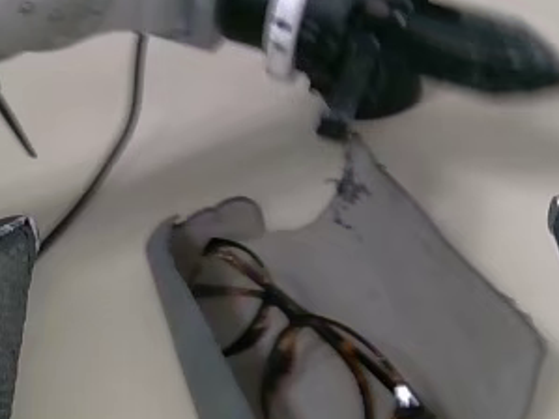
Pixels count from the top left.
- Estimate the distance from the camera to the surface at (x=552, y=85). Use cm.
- 30.9 cm
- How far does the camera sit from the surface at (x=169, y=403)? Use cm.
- 28.4 cm
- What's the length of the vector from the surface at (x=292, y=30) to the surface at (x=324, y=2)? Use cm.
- 1.7 cm
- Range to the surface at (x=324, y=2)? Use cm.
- 29.6 cm
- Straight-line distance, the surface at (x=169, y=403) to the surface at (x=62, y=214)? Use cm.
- 15.7 cm
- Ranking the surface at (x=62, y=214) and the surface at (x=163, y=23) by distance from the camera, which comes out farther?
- the surface at (x=62, y=214)
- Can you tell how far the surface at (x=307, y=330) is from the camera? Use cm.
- 29.9 cm
